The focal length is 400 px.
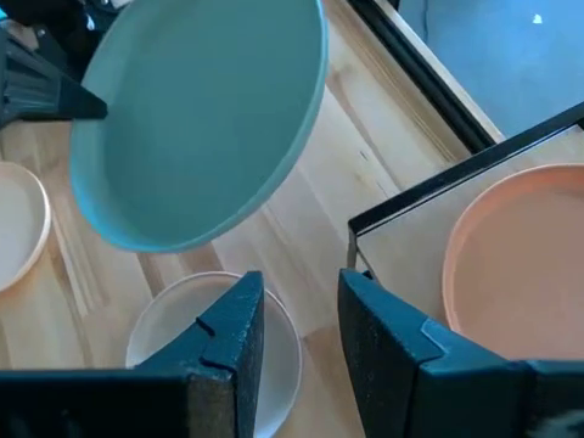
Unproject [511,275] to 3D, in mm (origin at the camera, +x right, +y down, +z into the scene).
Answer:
(154, 40, 287)

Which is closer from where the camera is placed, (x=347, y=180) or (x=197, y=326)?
(x=197, y=326)

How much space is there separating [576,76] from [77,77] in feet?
5.480

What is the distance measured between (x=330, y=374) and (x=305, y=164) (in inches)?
9.53

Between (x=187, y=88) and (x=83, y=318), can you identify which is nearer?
(x=187, y=88)

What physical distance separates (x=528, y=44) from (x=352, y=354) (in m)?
1.843

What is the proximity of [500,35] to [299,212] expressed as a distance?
1.532m

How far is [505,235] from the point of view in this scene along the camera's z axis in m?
0.296

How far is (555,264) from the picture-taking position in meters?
0.287

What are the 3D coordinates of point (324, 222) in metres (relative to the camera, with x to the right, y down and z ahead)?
(0.037, 0.004, 0.465)

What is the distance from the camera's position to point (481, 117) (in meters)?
0.480

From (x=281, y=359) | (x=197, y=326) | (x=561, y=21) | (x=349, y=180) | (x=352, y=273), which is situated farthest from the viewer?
(x=561, y=21)

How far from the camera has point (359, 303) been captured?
84 mm

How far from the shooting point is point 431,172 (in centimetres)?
47.6

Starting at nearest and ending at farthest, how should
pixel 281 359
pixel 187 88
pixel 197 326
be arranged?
pixel 197 326 → pixel 187 88 → pixel 281 359

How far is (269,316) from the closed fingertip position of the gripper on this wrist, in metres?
0.333

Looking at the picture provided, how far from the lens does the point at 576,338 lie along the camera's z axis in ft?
0.890

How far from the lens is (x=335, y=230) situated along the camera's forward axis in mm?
461

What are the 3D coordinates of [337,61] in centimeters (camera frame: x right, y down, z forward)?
(6.1, -21.3, 53.7)

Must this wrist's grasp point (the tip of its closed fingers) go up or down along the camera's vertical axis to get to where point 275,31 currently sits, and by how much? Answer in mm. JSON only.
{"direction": "up", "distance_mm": 123}

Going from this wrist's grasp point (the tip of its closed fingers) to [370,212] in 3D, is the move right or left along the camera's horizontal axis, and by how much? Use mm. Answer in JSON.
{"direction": "right", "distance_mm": 50}

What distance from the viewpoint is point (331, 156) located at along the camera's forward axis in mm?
492

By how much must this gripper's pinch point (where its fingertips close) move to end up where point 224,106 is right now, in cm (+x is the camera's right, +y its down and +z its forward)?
(-4.4, -8.8, 13.0)

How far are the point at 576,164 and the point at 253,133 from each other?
231 mm

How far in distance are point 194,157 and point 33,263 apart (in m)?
0.357

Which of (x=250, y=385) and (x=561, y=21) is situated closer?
(x=250, y=385)

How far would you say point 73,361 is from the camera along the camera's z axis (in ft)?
1.407
